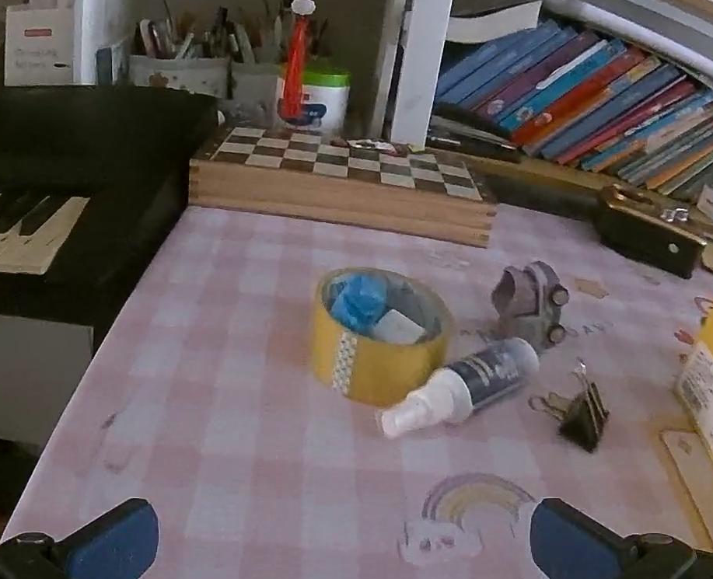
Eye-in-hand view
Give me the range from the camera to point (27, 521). about 0.217 meters
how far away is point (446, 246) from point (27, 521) about 0.411 meters
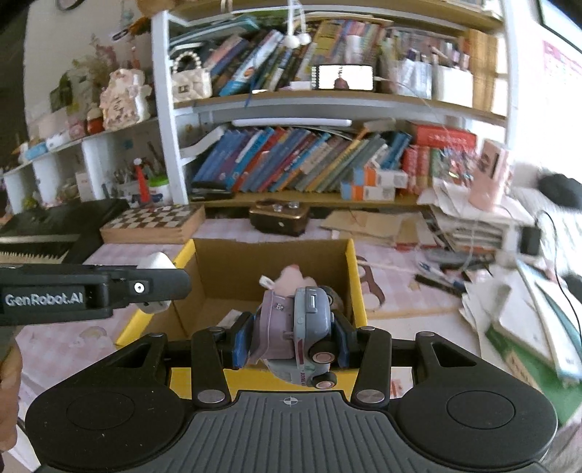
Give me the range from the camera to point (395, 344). about 0.085 meters
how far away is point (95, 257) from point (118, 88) about 0.462 meters
